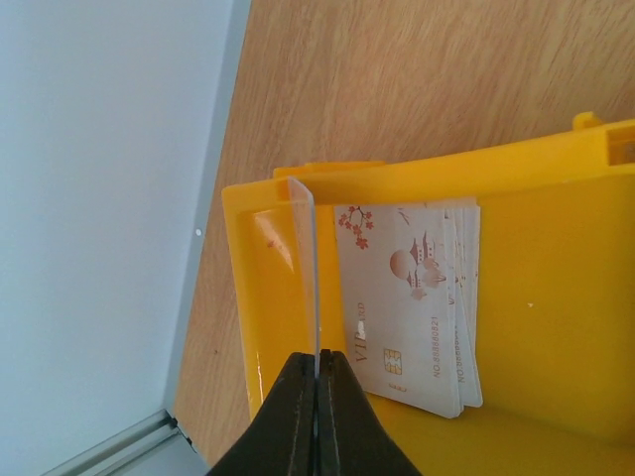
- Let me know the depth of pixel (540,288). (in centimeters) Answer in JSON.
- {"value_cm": 14.9}
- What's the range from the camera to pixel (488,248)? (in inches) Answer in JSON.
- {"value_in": 6.2}
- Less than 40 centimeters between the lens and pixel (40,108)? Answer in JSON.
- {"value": true}
